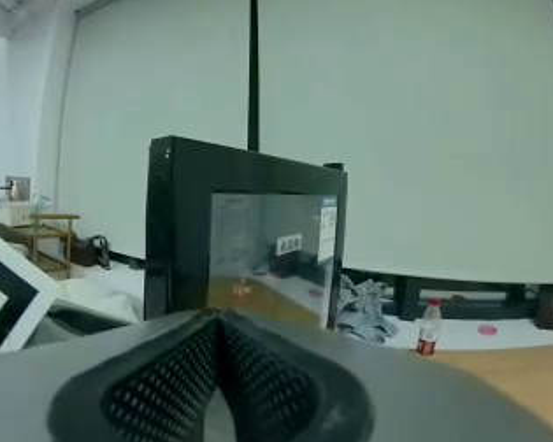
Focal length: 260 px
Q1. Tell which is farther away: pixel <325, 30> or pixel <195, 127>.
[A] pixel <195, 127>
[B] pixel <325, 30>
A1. A

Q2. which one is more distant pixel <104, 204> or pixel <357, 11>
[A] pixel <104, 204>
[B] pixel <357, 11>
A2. A

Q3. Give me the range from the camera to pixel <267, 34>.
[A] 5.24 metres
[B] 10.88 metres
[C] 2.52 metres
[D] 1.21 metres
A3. D

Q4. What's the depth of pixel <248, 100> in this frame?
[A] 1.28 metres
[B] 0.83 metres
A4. A

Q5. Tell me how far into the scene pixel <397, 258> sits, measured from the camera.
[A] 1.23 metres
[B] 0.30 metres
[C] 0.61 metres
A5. A

